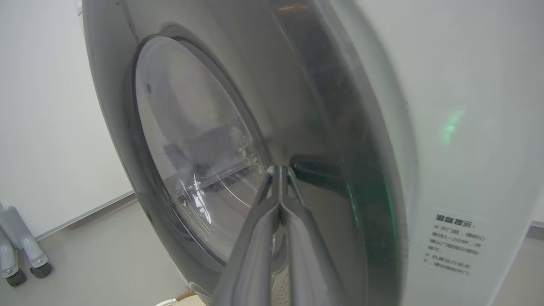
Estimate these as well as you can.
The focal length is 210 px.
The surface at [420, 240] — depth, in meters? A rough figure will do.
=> 0.14 meters
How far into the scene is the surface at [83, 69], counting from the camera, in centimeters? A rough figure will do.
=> 84 centimeters
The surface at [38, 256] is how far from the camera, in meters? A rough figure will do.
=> 0.72 meters
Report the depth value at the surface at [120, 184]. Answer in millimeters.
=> 1057 millimeters
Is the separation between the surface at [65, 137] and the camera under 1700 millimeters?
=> yes
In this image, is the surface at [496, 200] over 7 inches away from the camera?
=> no
